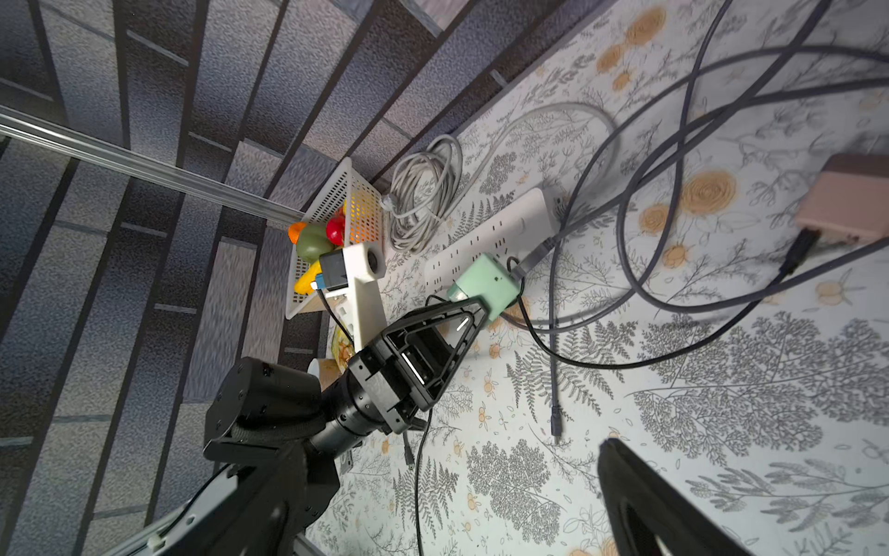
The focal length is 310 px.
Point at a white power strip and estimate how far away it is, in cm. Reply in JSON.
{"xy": [523, 224], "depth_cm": 37.8}
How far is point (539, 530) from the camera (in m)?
0.321
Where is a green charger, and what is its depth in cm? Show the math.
Pixel: (486, 281)
Edge pixels: (464, 271), (503, 310)
Apparent size = sqrt((503 - 464)^2 + (310 - 271)^2) = 55 px
Physical size ≈ 4.0 cm
Depth = focal length * physical size / apparent size = 310 * 4.0 / 55 = 22.5 cm
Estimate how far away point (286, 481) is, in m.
0.086
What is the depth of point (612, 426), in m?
0.291
